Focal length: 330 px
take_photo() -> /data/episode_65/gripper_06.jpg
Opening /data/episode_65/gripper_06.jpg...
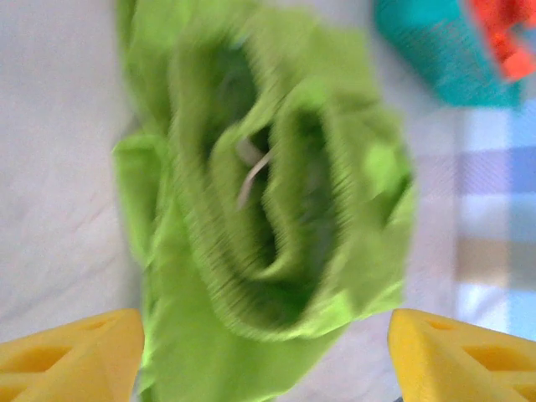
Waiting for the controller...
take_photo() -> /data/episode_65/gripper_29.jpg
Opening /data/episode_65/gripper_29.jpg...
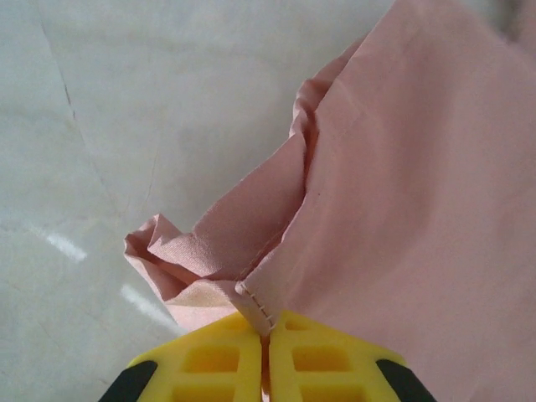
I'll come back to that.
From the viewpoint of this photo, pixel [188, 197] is 20.4 centimetres away.
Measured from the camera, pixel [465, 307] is 20.7 centimetres away.
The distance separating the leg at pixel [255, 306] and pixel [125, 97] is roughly 15.9 centimetres.
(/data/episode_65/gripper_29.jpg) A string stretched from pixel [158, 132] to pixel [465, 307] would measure 21.9 centimetres.
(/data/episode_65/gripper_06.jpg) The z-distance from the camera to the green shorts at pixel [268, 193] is 20.8 centimetres.
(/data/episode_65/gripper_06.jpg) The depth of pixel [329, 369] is 33.4 centimetres.
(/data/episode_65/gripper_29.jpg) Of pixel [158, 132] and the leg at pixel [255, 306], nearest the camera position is the leg at pixel [255, 306].
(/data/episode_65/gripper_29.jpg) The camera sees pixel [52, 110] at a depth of 18.3 centimetres.
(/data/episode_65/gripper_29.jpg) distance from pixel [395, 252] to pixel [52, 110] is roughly 21.2 centimetres
